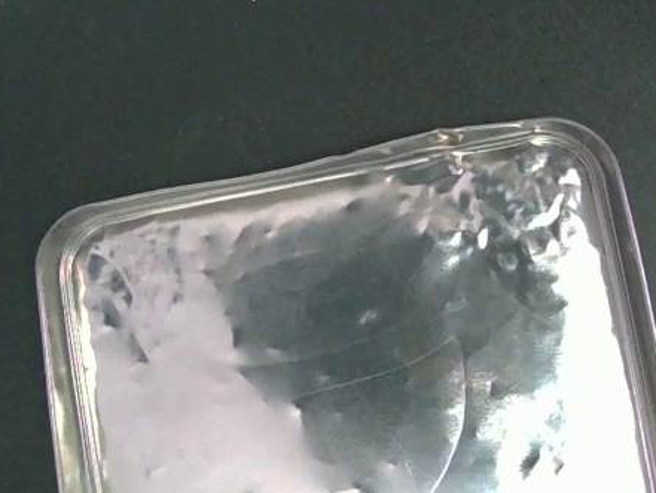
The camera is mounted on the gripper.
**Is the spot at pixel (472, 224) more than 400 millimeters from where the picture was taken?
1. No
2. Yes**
1

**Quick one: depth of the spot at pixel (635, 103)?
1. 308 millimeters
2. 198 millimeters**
2

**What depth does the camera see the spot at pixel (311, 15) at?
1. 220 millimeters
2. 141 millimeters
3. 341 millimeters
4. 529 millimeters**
1

